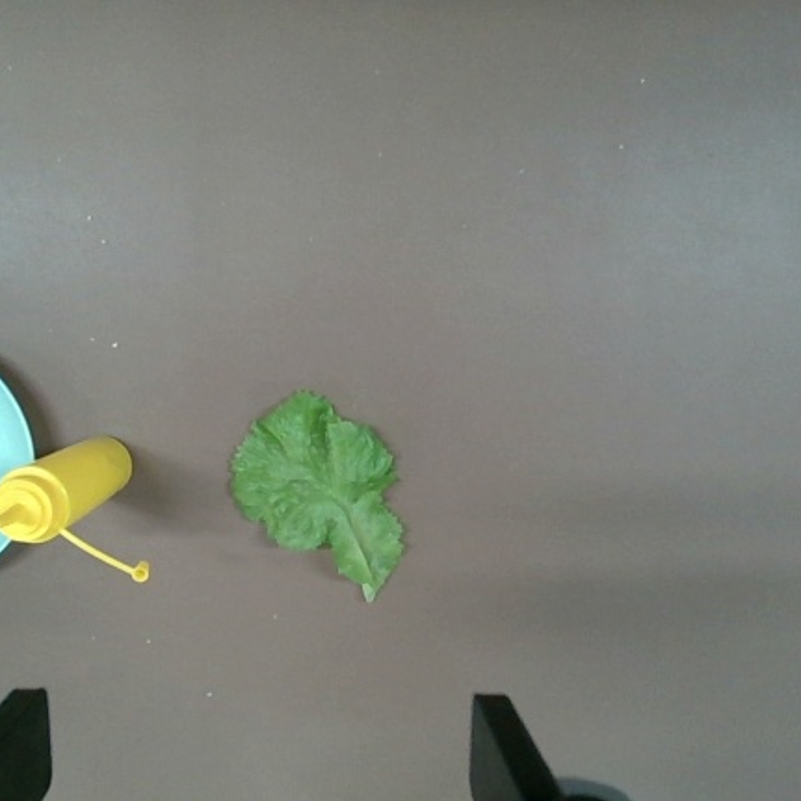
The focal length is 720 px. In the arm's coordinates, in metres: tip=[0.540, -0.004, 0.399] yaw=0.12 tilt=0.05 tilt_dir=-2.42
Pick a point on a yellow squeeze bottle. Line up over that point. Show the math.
Yellow squeeze bottle: pixel (47, 493)
Going straight down, the gripper lands at: (316, 454)
Gap right in the picture ≈ -0.151 m
Gap up in the picture ≈ 0.000 m
Picture right, in the arm's axes = (cos(yaw), sin(yaw)) = (cos(0.12), sin(0.12)) = (0.993, 0.120)
Picture up, in the arm's axes = (-sin(yaw), cos(yaw)) = (-0.120, 0.993)
Move = gap right · picture right + gap up · picture up = -0.151 · (0.993, 0.120) + 0.000 · (-0.120, 0.993) = (-0.150, -0.018) m
Target = tip + move = (0.540, -0.004) + (-0.150, -0.018) = (0.390, -0.022) m
Distance to move = √((-0.150)² + (-0.018)²) = 0.151 m
Lined up to begin with (within 0.02 m)? 0.151 ≥ 0.02, so no
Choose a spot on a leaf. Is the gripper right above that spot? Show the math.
Leaf: pixel (313, 472)
Going straight down, the gripper lands at: (316, 454)
Gap right in the picture ≈ -0.003 m
Gap up in the picture ≈ -0.014 m
Picture right, in the arm's axes = (cos(yaw), sin(yaw)) = (cos(0.12), sin(0.12)) = (0.993, 0.120)
Picture up, in the arm's axes = (-sin(yaw), cos(yaw)) = (-0.120, 0.993)
Move = gap right · picture right + gap up · picture up = -0.003 · (0.993, 0.120) + (-0.014) · (-0.120, 0.993) = (-0.001, -0.014) m
Target = tip + move = (0.540, -0.004) + (-0.001, -0.014) = (0.539, -0.018) m
Distance to move = √((-0.001)² + (-0.014)²) = 0.014 m
Lined up (within 0.02 m)? 0.014 < 0.02, so yes
